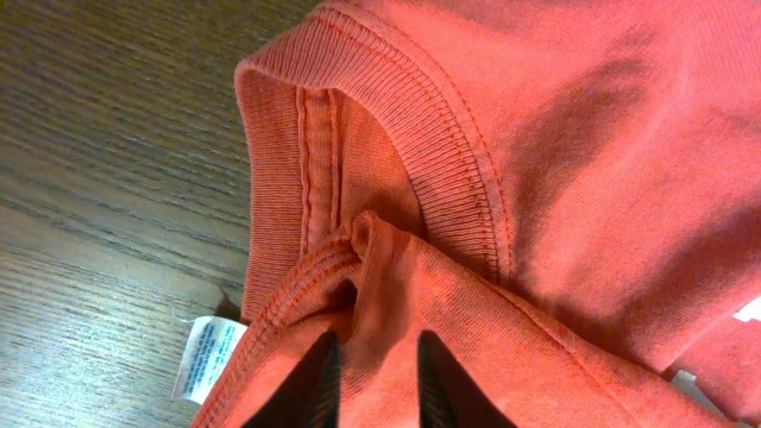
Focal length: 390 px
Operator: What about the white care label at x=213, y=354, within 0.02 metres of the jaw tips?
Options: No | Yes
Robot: No
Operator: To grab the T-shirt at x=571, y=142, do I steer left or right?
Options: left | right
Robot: right
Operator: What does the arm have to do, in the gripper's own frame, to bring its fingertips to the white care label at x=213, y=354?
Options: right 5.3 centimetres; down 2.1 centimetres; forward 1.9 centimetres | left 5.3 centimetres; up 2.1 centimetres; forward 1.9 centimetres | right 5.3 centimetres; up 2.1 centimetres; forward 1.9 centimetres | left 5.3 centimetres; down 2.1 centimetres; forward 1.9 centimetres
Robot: left 5.3 centimetres; down 2.1 centimetres; forward 1.9 centimetres
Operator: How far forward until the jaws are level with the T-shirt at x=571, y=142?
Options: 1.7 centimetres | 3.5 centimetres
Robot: 3.5 centimetres
